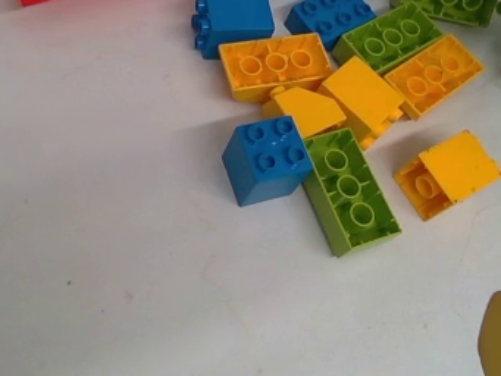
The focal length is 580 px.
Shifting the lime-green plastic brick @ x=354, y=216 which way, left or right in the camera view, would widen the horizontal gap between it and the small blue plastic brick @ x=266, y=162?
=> right
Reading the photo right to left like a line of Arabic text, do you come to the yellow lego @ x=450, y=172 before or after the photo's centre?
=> before
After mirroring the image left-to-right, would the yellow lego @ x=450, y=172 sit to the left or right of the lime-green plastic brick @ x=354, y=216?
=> left
